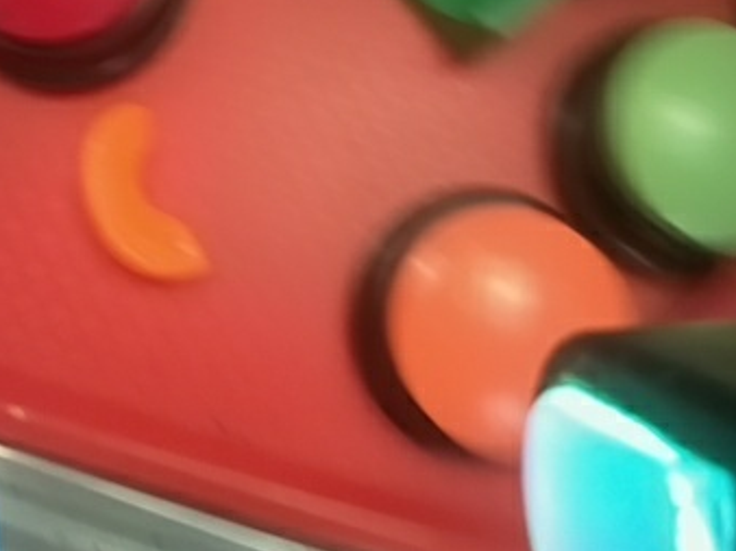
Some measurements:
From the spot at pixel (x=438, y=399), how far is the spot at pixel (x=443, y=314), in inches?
Estimated: 1.0 inches.
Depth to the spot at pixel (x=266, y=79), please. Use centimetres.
I'd estimate 24.3 centimetres.
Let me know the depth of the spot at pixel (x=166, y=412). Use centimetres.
Around 23.4 centimetres.
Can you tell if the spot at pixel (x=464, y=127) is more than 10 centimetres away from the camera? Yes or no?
yes
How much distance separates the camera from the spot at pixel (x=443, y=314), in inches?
I'd estimate 8.7 inches.
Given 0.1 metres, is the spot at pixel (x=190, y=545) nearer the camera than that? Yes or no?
no
